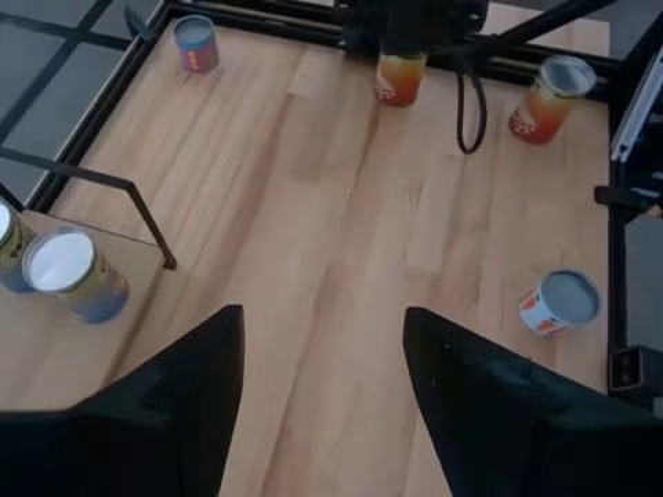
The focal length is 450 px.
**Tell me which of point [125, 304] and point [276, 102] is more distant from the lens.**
Point [276, 102]

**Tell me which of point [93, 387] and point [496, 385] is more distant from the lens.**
Point [93, 387]

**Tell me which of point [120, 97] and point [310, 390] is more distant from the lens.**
Point [120, 97]

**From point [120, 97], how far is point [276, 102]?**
24.7 centimetres

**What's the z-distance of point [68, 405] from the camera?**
42.9 centimetres

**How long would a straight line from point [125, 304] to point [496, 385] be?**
48.3 centimetres

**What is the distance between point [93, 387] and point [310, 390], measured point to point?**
23.0 centimetres

